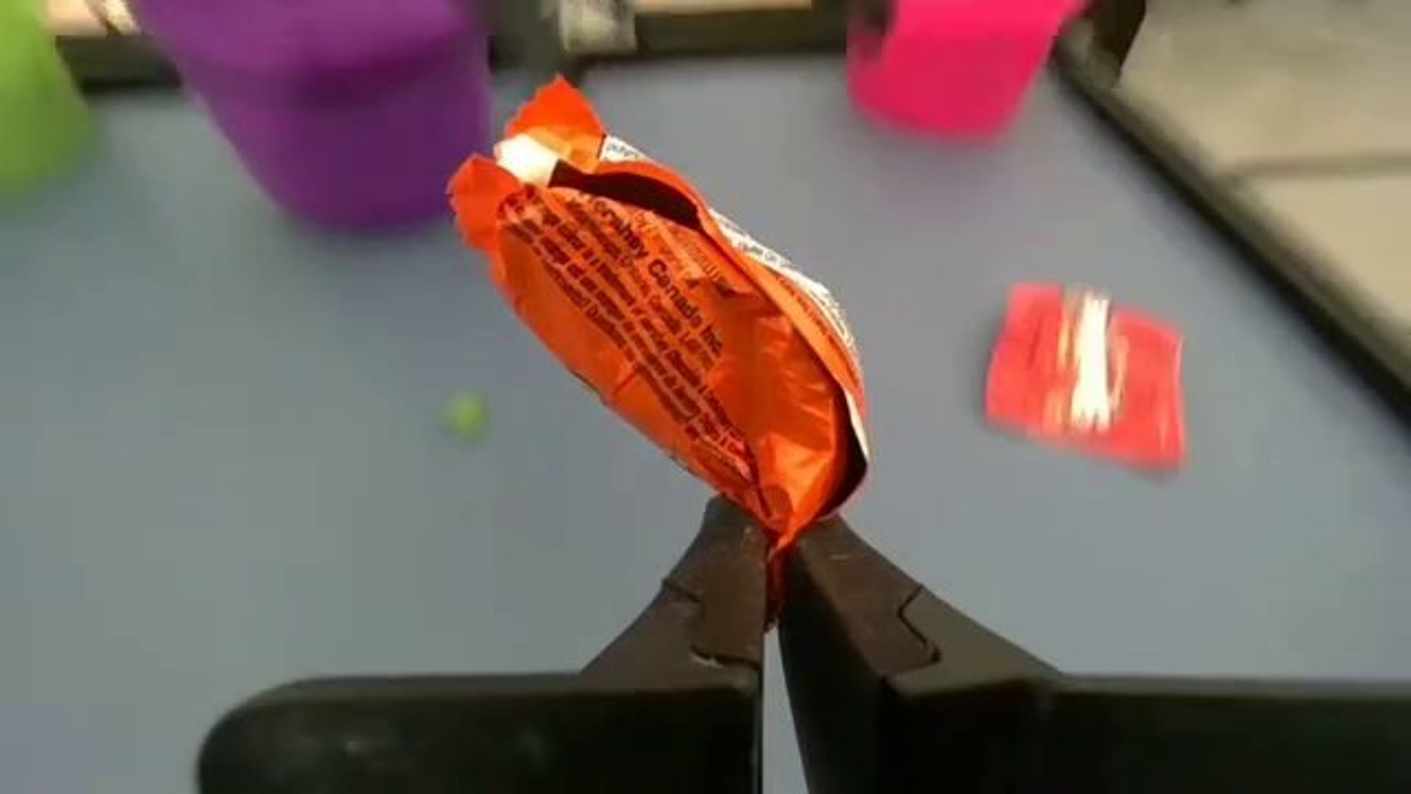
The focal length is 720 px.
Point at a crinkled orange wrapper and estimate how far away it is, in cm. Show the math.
Position in the image: (677, 316)
Edge pixels: (495, 162), (862, 468)
Span in the image = √((862 - 495)² + (468 - 162)²) = 478 px
True span ≈ 6.0 cm
Distance = focal length · true span / span in the image = 720 · 6.0 / 478 = 9.0 cm
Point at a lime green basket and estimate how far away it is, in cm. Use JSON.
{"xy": [40, 102], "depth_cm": 37.4}
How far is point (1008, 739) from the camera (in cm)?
4.1
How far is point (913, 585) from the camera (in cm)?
7.6
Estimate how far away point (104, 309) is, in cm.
31.5
